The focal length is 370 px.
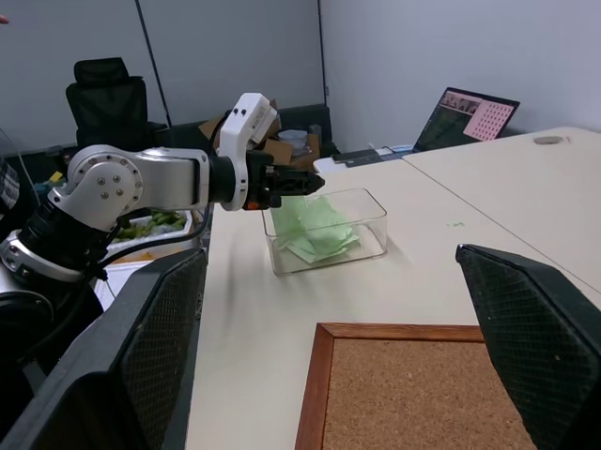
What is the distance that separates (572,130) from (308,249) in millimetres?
701

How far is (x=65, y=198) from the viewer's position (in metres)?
0.303

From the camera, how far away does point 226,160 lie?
1.249 ft

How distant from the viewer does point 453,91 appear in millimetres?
1110

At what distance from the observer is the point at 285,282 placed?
0.427 m

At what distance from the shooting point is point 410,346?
1.007 ft

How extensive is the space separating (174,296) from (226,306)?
33.3 centimetres

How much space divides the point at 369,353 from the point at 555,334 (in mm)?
257

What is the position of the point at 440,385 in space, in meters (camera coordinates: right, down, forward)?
(0.107, 0.118, 0.270)

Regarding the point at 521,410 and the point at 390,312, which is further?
the point at 390,312

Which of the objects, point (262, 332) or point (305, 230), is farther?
point (305, 230)

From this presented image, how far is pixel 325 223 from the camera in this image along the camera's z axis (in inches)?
19.78

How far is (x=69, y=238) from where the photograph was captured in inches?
12.31

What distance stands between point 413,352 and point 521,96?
885 millimetres

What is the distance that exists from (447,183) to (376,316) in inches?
14.41

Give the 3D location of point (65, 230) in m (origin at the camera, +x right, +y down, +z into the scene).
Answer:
(-0.194, 0.004, 0.310)

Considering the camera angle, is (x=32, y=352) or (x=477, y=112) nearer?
(x=32, y=352)

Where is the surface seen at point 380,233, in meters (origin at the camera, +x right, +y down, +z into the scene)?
(0.105, 0.010, 0.455)

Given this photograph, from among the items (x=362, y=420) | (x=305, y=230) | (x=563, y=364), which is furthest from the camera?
(x=305, y=230)

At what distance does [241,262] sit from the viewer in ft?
1.548

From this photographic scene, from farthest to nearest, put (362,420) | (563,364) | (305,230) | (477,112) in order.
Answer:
1. (477,112)
2. (305,230)
3. (362,420)
4. (563,364)

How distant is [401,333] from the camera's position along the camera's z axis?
0.320 metres

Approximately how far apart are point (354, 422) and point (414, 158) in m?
0.616
